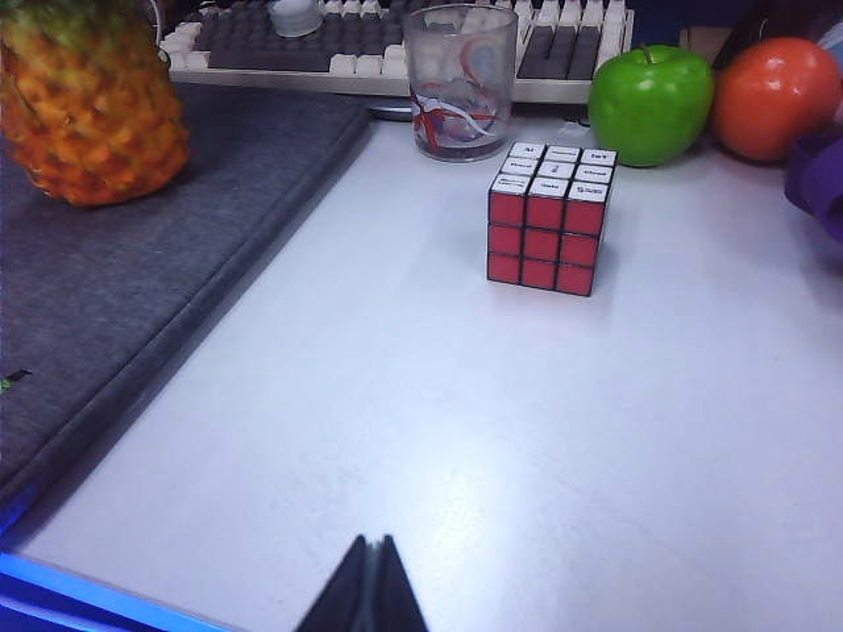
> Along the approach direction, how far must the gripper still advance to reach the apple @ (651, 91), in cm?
34.2 centimeters.
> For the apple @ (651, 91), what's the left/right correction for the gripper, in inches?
5.6 inches to the right.
